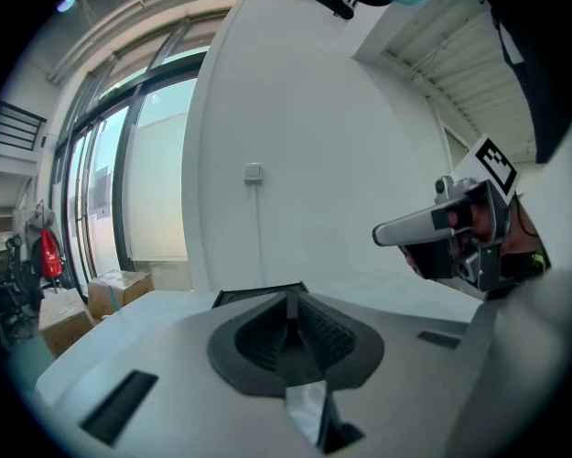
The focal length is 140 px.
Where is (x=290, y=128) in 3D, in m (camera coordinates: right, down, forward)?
(0.024, -0.555, 0.663)

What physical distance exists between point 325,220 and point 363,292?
1.354 feet

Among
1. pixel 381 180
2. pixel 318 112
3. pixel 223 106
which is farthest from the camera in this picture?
pixel 381 180

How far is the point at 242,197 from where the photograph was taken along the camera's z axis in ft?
2.183

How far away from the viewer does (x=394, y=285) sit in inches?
17.21

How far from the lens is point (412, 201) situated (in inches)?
32.38

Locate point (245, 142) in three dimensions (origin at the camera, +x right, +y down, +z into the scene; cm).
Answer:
(-21.2, -45.3, 63.9)

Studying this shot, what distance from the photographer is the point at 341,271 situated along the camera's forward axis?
0.771m

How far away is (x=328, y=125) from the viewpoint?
27.11 inches

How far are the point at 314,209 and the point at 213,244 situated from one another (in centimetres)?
55.5

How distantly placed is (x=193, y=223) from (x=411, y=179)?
1483mm

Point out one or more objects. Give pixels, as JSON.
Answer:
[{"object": "box", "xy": [255, 294]}]

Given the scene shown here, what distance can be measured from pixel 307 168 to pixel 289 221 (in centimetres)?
30.2

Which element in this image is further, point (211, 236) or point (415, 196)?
point (415, 196)

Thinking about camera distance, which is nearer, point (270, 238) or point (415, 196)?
point (270, 238)

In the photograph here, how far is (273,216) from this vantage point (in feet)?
2.275

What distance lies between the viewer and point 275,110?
2.101 feet

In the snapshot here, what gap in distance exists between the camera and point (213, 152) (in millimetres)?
620
